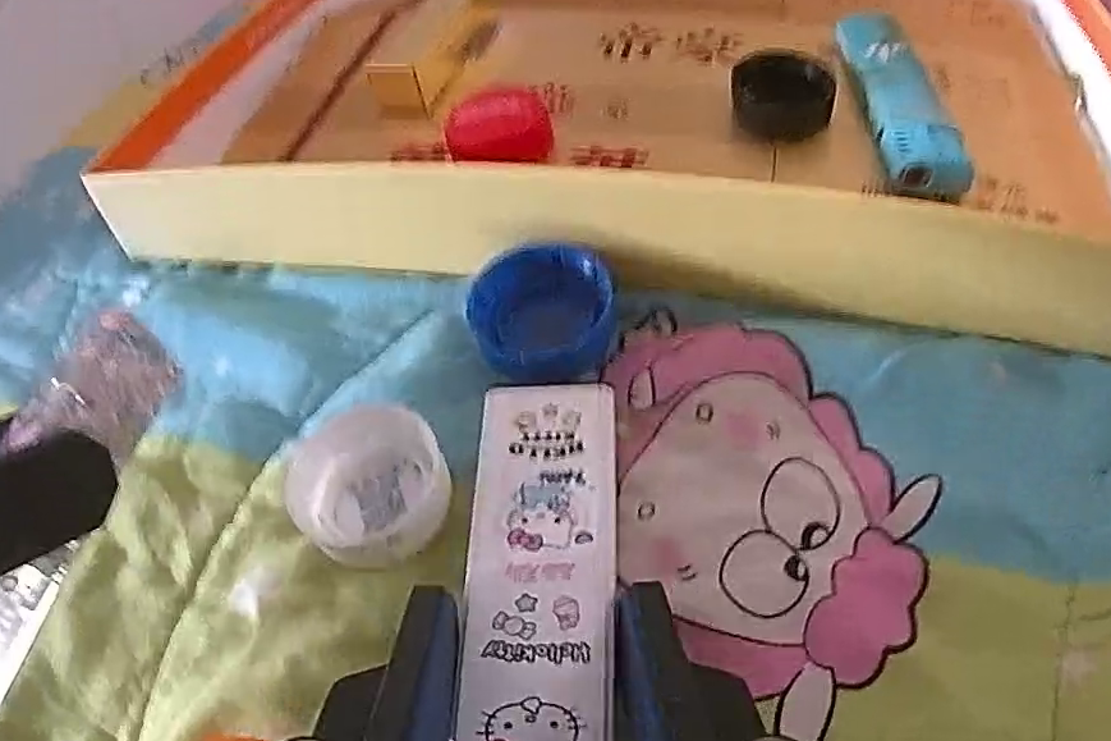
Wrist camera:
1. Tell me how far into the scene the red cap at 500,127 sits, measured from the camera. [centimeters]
about 20.4 centimeters
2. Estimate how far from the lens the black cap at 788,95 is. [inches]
about 7.9 inches
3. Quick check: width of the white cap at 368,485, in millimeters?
about 31 millimeters
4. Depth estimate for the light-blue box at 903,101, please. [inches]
about 7.4 inches
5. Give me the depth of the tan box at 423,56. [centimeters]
about 22.4 centimeters
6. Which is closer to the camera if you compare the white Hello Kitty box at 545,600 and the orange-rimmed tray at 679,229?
the white Hello Kitty box
